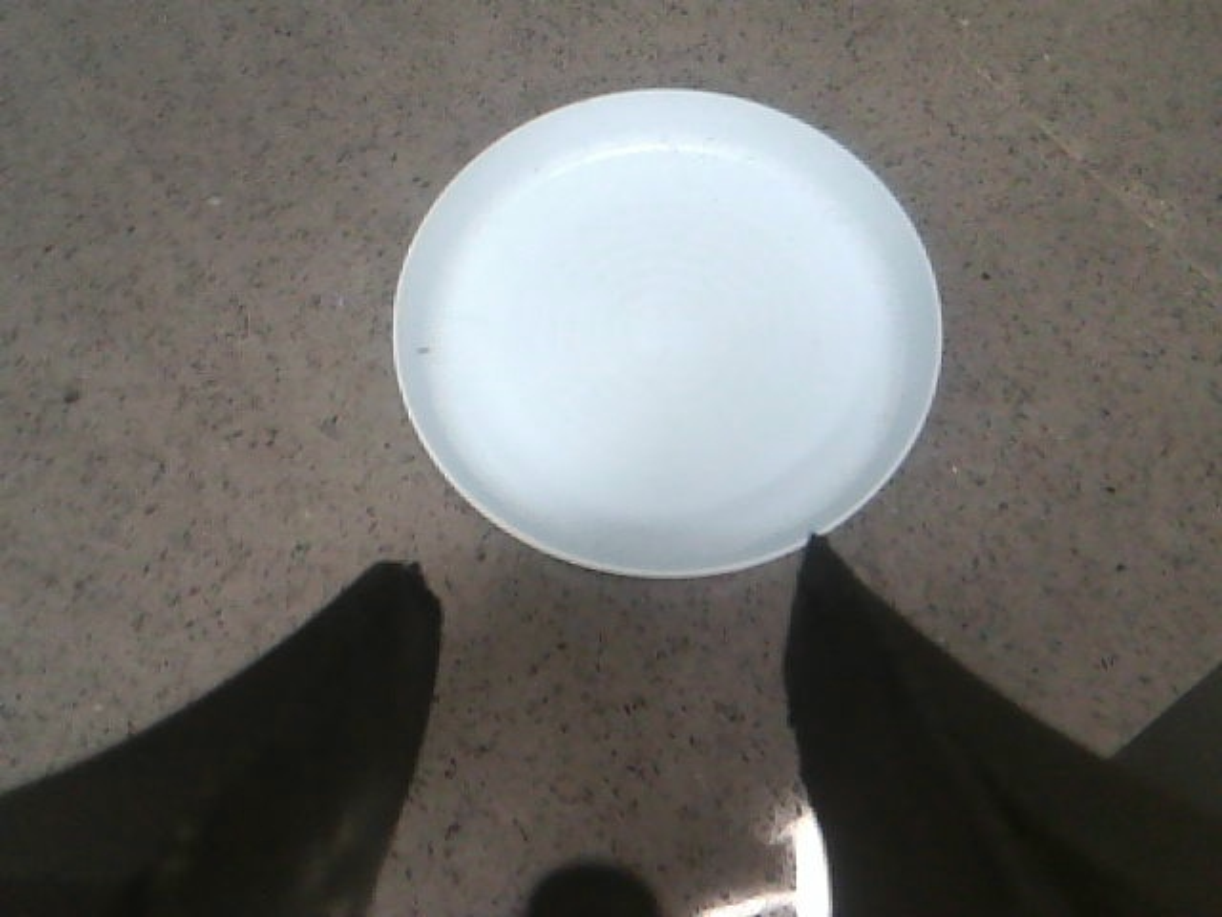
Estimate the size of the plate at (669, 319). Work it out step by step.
True size ≈ 18.4 cm
Edge pixels: (394, 333), (940, 333)
Size in the image = 940 − 394 = 546 px
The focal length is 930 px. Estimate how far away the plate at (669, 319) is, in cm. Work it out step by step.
Depth = focal length × true size / size in the image = 930 × 18.4 / 546 = 31.3 cm
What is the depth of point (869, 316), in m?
0.328
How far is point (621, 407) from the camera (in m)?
0.322
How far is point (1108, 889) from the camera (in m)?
0.061
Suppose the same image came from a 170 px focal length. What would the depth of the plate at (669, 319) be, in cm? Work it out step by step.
Depth = focal length × true size / size in the image = 170 × 18.4 / 546 = 5.7 cm
